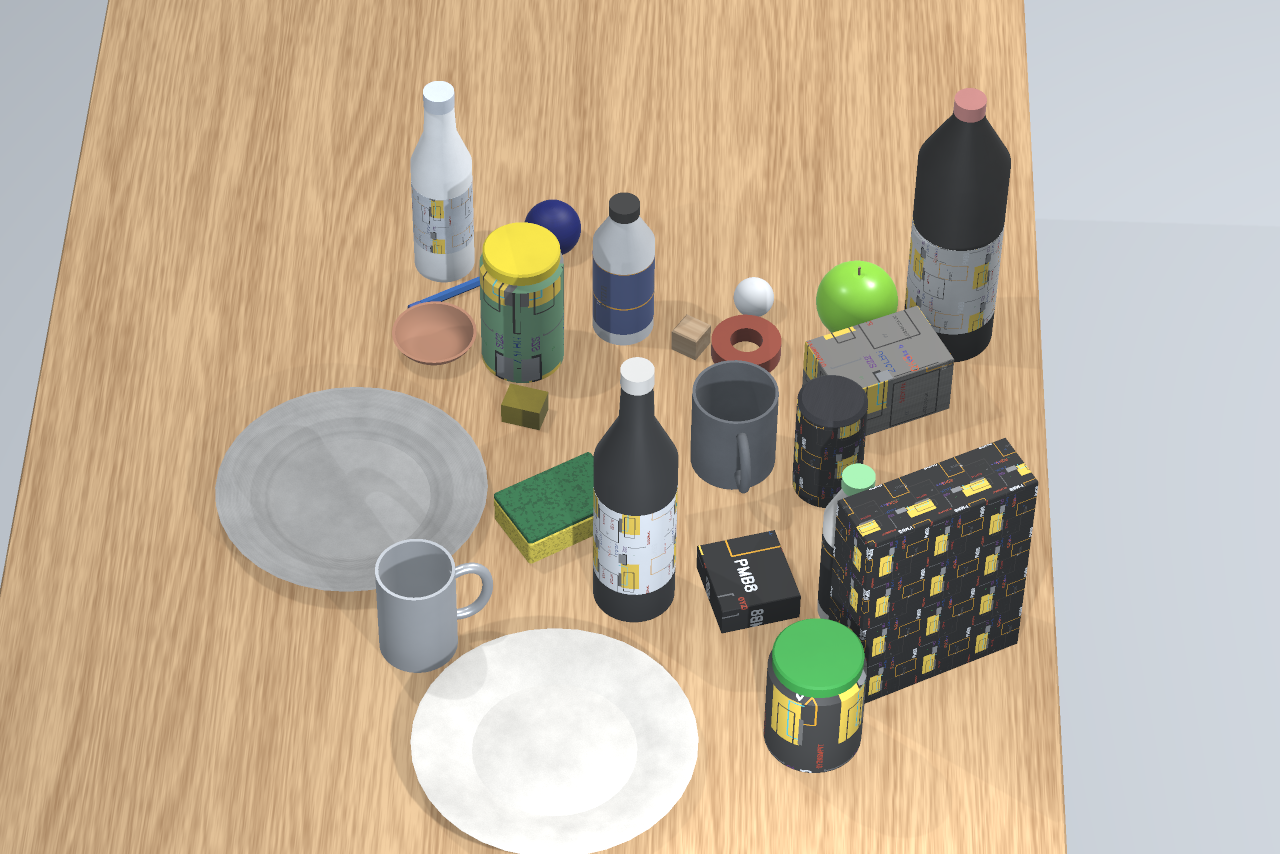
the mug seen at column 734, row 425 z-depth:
366 centimetres
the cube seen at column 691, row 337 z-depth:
383 centimetres
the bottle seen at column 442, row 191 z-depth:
382 centimetres
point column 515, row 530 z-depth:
366 centimetres
